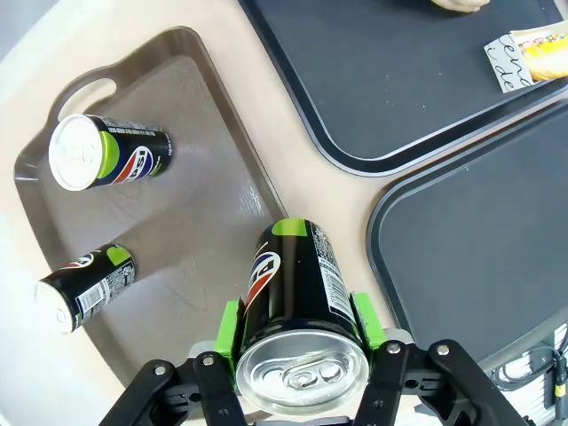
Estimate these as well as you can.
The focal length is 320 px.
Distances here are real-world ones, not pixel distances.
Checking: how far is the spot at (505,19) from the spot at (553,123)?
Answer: approx 0.125 meters
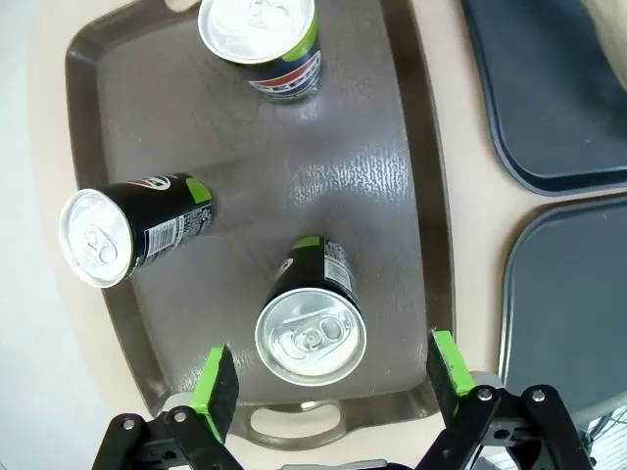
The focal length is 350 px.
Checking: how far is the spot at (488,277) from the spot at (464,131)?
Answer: approx 0.121 meters
